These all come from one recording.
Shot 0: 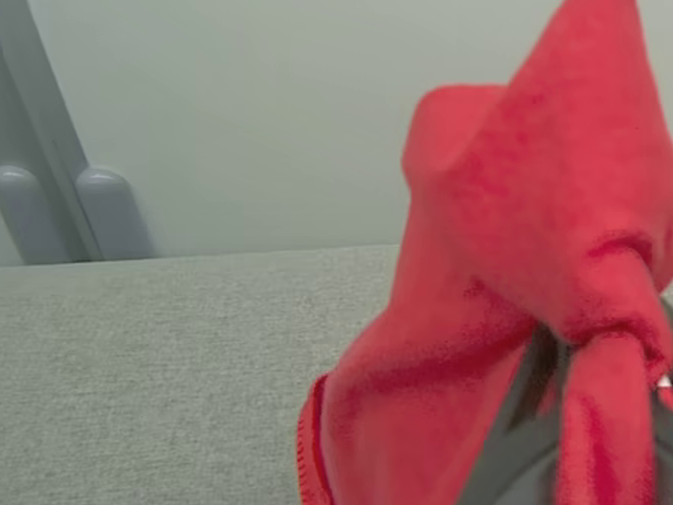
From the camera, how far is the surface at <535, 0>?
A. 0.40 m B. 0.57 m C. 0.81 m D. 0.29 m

B.

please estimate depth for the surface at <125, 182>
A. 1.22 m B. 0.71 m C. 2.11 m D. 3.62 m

B.

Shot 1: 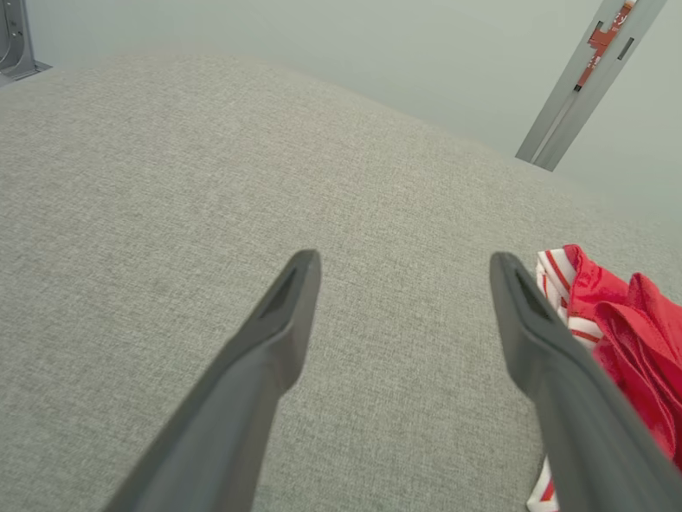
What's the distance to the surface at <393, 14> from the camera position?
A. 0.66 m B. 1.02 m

A.

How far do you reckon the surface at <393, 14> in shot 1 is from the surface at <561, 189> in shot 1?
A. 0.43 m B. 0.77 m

A.

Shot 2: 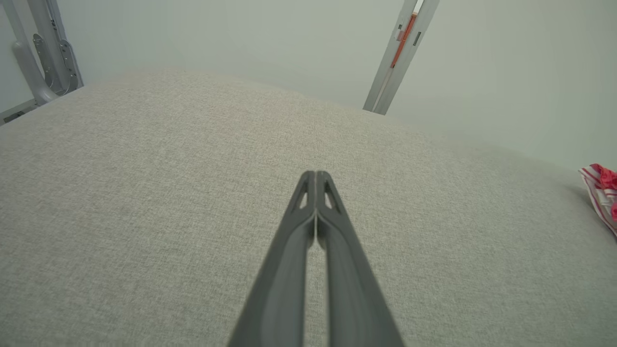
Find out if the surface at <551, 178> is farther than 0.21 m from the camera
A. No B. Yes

B.

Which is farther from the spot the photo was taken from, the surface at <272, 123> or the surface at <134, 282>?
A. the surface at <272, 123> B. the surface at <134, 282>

A.

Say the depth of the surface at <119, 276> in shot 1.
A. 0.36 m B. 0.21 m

B.

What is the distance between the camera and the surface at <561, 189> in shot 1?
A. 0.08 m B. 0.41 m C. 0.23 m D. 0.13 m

B.

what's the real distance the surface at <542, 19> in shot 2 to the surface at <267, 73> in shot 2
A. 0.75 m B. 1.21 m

A.

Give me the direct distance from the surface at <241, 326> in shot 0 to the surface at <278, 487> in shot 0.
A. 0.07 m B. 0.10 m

B.

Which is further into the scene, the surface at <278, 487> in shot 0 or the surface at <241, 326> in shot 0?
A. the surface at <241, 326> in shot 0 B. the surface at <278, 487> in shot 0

A.

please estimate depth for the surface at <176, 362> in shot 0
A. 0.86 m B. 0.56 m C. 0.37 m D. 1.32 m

C.

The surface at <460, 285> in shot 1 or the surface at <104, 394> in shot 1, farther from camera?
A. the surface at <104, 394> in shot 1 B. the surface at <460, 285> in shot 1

B.

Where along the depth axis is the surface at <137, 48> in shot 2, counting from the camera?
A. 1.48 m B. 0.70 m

B.

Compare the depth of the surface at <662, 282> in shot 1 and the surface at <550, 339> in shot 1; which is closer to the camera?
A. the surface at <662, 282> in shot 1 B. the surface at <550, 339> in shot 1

B.

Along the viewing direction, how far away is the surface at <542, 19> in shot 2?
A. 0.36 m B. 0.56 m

B.

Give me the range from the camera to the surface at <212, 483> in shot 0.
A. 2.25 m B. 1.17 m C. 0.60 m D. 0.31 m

D.

